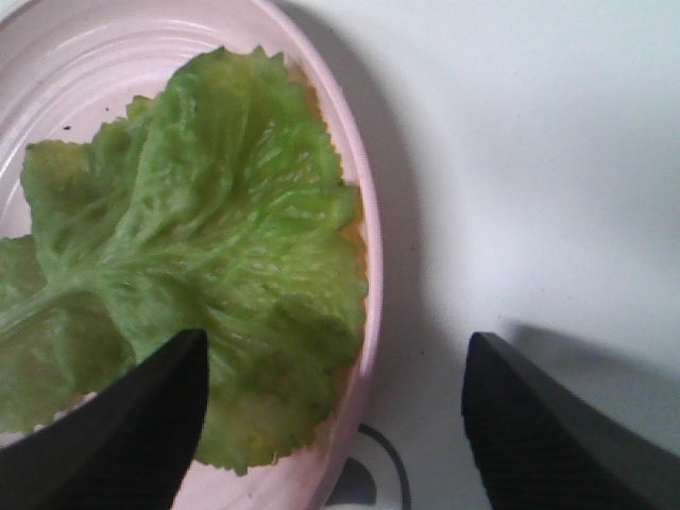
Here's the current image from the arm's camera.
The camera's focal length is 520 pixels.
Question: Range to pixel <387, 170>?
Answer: approx. 159 mm

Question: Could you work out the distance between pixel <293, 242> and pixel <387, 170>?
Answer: approx. 38 mm

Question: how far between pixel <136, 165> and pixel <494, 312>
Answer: approx. 118 mm

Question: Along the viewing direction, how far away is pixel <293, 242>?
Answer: approx. 142 mm

